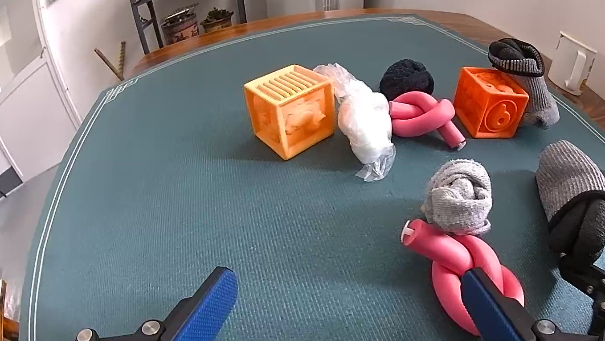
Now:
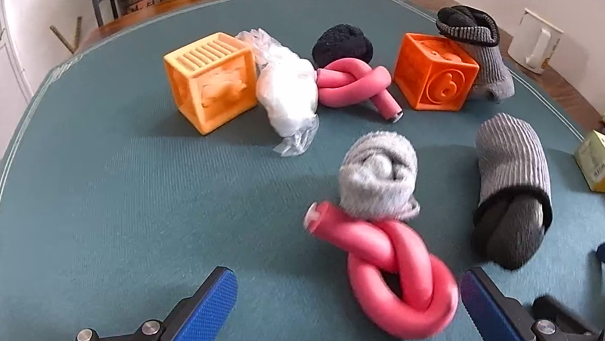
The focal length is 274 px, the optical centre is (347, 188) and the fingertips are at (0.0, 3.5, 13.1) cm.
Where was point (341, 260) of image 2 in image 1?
[423, 271]
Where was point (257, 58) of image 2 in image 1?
[336, 91]
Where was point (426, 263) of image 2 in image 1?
[499, 272]
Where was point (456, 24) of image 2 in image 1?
[507, 57]
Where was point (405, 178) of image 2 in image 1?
[486, 197]
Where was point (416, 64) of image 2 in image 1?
[474, 96]
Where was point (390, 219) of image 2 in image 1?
[468, 234]
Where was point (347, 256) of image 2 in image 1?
[430, 267]
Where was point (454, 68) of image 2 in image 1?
[507, 98]
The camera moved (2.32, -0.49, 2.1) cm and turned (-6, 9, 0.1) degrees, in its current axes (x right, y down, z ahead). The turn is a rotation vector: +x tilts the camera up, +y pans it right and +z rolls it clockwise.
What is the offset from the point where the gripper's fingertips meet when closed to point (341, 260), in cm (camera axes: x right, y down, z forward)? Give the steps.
Same point in image 1: (423, 271)
Lens distortion: too large to triangulate
Depth by eye ≈ 14.0 cm
Right of the camera = (x - centre x) * depth / focal length = (341 - 347) * 14.0 / 274 = -0.3 cm
Down from the camera = (y - centre y) * depth / focal length = (260 - 188) * 14.0 / 274 = 3.7 cm
From the fingertips = (right, down, depth) - fingertips = (-0.3, 3.7, 14.0) - (0.0, 3.5, 13.1) = (-0.3, 0.2, 0.9) cm
Between the fingers? maybe
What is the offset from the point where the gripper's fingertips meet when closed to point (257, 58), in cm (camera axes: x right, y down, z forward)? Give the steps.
Same point in image 1: (336, 91)
Lens distortion: too large to triangulate
Depth by eye ≈ 16.6 cm
Right of the camera ≈ -6.2 cm
Down from the camera ≈ -8.9 cm
From the fingertips = (right, down, depth) - fingertips = (-6.2, -8.9, 16.6) - (0.0, 3.5, 13.1) = (-6.2, -12.4, 3.5) cm
Between the fingers? no
